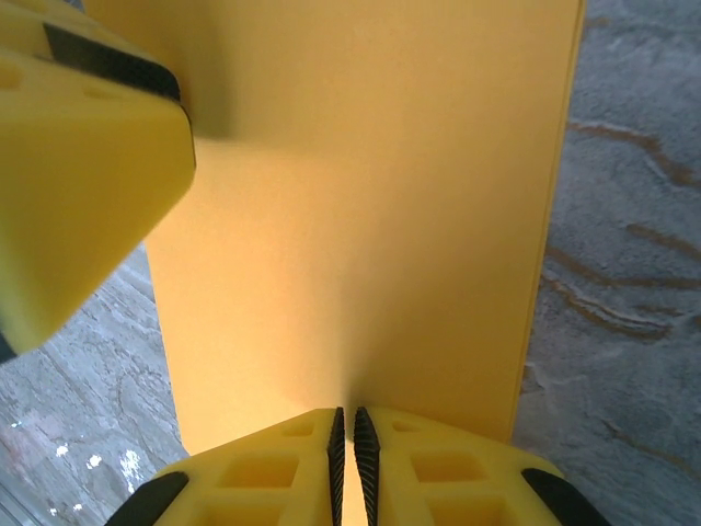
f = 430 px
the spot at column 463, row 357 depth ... 75 mm
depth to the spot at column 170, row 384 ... 128 mm
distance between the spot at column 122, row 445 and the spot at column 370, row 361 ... 130 mm
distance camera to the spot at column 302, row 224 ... 84 mm
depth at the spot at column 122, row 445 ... 163 mm
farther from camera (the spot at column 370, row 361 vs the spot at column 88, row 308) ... the spot at column 88, row 308
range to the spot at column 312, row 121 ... 75 mm
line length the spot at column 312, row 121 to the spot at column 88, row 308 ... 112 mm
